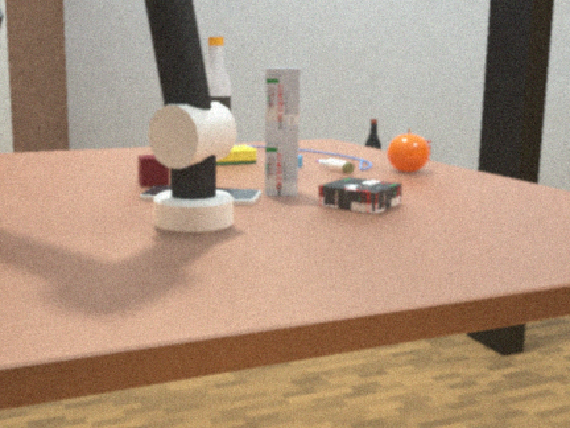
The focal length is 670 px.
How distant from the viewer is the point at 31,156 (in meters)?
1.27

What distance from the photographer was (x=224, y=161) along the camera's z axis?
119.4 centimetres

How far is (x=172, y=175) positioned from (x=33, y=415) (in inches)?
59.51

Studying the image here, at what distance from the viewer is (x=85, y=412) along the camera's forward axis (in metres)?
1.99

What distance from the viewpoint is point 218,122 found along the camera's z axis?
0.72 m

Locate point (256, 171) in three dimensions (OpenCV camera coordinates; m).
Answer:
(-0.050, -0.074, 1.142)

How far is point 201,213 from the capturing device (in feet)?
2.35

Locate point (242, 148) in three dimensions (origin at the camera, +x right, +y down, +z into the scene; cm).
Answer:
(-8.0, -12.0, 121.7)

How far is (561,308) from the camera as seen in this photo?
0.60 meters

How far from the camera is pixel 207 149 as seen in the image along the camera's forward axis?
714 mm

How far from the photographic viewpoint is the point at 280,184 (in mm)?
932

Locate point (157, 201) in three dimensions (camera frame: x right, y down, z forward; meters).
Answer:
(-0.142, -0.014, 0.731)

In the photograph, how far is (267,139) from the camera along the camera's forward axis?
91.9cm
